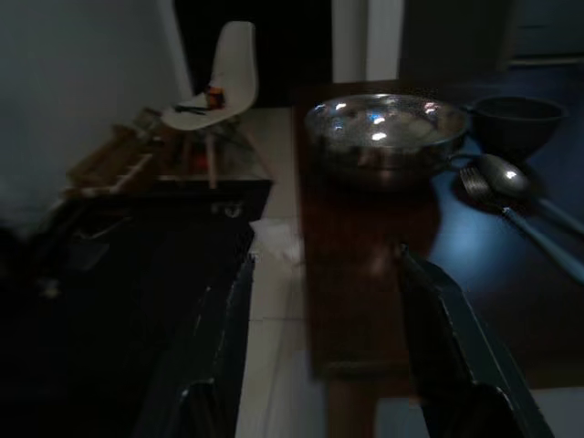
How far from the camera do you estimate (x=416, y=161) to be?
33.8 centimetres

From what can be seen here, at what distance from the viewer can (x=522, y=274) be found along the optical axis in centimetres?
27.9

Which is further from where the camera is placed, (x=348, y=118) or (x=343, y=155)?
(x=348, y=118)

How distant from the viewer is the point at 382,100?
45.8 centimetres

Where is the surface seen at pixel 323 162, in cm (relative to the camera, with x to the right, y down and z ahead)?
(2.9, -5.7, 38.4)

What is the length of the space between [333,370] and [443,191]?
23.6 centimetres

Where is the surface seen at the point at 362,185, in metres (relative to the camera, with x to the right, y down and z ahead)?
(0.067, -0.033, 0.371)

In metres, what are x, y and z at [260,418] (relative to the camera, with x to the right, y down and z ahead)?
(-0.082, 0.475, 0.879)

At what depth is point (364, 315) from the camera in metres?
0.256

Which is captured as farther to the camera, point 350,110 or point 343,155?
point 350,110

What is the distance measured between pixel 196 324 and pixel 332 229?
0.277 m

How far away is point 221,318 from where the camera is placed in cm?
7.6

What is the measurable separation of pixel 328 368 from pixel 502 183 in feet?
0.856

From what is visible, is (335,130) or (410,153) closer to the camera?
(410,153)

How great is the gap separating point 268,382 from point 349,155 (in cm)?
77.8

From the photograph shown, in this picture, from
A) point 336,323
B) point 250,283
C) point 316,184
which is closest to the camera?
point 250,283

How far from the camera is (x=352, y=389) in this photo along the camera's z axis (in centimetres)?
23.7

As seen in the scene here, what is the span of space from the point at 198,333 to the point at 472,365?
52 mm

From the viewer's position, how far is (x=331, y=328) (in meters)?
0.249

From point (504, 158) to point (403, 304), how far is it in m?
0.398

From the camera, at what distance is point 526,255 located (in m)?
0.294

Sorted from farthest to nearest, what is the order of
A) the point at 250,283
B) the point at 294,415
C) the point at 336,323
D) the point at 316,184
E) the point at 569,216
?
the point at 294,415, the point at 316,184, the point at 569,216, the point at 336,323, the point at 250,283

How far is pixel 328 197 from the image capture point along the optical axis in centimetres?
39.4
